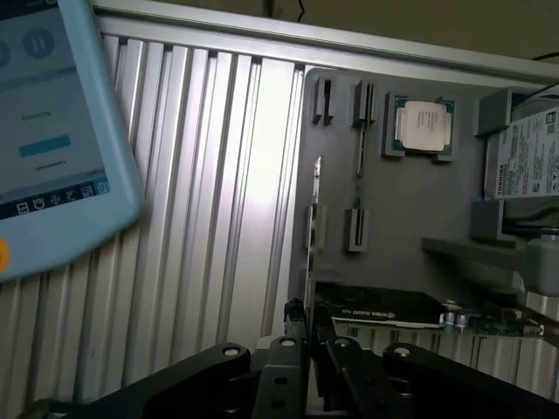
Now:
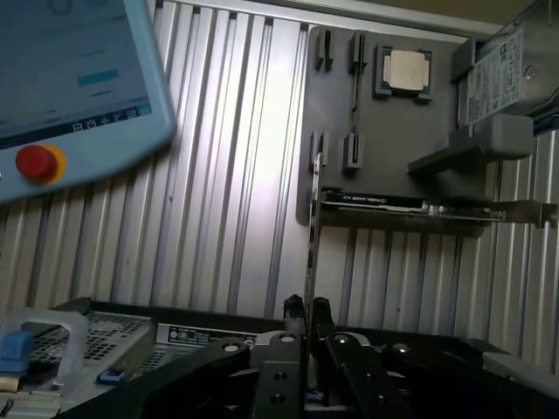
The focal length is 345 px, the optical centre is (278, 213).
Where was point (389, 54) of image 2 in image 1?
[402, 105]
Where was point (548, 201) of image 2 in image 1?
out of view
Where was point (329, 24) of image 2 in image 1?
[330, 64]
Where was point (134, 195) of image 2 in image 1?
[99, 276]
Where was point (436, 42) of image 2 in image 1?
[460, 86]
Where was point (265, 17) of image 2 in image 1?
[252, 56]
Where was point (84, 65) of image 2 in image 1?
[27, 131]
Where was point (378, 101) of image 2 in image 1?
[388, 162]
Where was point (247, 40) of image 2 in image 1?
[230, 86]
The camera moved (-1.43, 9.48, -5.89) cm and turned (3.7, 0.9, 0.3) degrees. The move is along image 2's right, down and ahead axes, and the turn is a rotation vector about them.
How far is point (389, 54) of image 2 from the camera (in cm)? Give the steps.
In image 1: (402, 105)
Lens distortion: small
Corrected for the turn = (402, 105) rotated by (-3.7, -0.9, -0.3) degrees = (393, 129)
Parallax in y = 129 - 54 = 75 px
Pixels from centre = 129 - 213 = -84 px
Depth = (focal length · move down - pixels from centre · move ahead) / parallax = (345 · 9.48 - (-84) · (-5.89)) / 75 = (3270.6 - 494.76) / 75 = 2775.84 / 75 = 37.0 cm
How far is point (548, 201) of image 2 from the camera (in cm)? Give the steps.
In image 1: out of view, so can't triangulate
Estimated depth ≈ 38.6 cm
